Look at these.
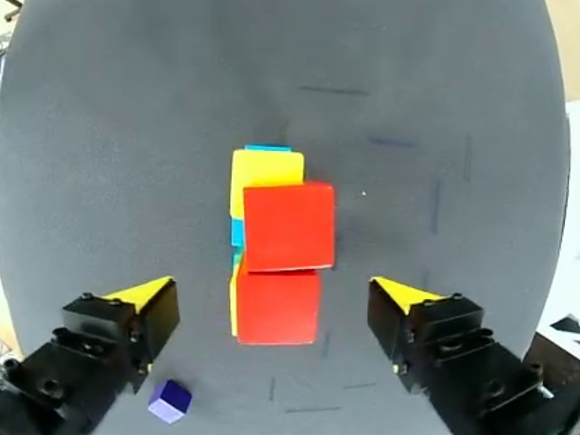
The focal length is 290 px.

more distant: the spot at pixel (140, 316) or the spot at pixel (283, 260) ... spot at pixel (283, 260)
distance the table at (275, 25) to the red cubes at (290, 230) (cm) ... 17.9
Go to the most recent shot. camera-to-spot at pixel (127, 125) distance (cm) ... 19.9
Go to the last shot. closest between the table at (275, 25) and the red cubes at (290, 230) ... red cubes
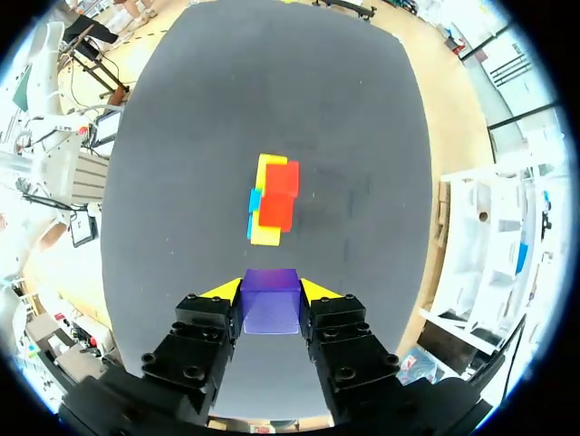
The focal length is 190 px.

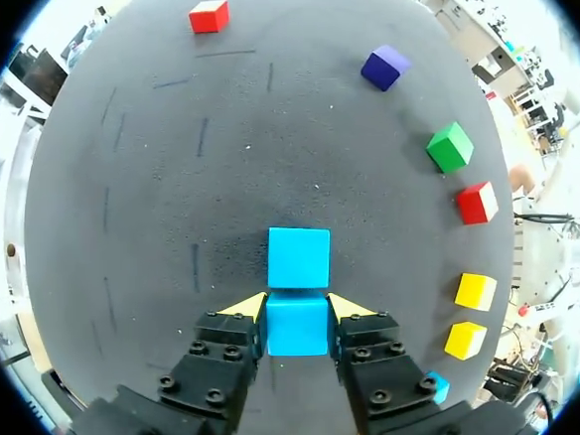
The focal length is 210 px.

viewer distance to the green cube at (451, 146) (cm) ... 12.4
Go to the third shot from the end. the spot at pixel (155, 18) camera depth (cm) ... 18.3
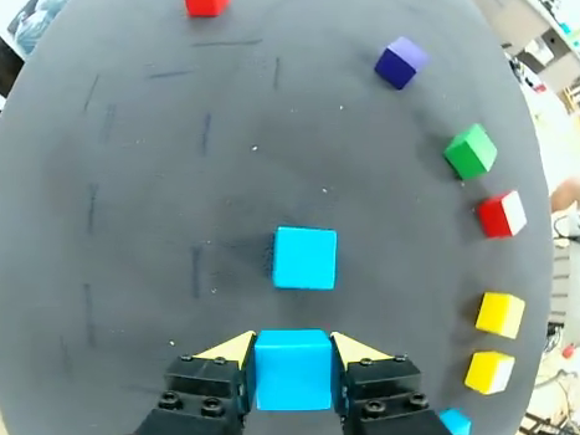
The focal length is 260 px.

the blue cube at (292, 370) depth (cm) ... 8.7
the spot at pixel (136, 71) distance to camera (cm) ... 16.8
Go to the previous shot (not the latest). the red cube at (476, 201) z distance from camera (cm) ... 12.7
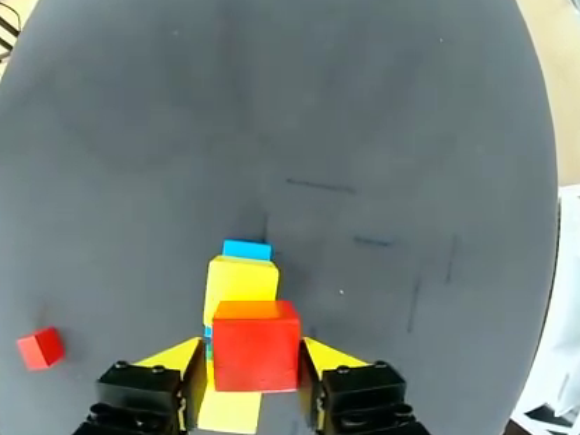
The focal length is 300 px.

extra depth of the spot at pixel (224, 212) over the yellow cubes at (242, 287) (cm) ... 8.8
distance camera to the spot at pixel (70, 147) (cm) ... 20.0
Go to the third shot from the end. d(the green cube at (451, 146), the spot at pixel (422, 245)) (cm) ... 8.5
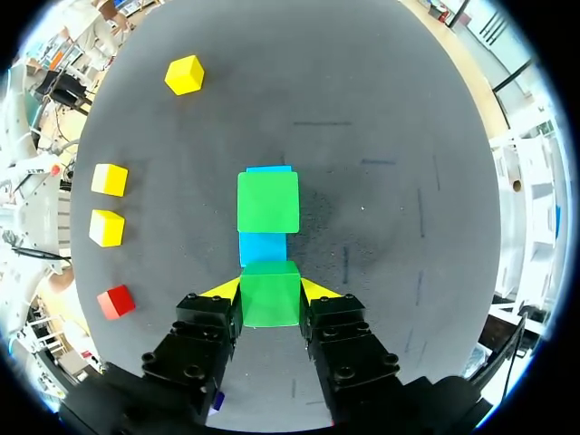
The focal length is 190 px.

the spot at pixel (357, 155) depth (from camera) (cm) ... 14.9
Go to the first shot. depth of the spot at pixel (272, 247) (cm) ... 9.9
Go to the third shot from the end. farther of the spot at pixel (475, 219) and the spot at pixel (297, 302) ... spot at pixel (475, 219)
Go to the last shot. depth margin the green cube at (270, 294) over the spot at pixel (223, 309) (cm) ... 2.1
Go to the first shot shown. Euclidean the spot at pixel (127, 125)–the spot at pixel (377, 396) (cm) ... 35.1
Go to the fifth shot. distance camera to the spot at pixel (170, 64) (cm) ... 21.2
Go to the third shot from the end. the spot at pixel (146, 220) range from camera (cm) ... 15.1
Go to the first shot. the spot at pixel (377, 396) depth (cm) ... 25.6
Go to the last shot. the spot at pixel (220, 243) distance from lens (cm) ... 15.0
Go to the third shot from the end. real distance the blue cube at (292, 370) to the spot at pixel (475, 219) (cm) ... 19.0
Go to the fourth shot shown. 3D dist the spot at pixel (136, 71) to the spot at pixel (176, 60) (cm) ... 3.7
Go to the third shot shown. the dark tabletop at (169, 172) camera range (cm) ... 12.6
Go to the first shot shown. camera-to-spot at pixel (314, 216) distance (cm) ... 9.8
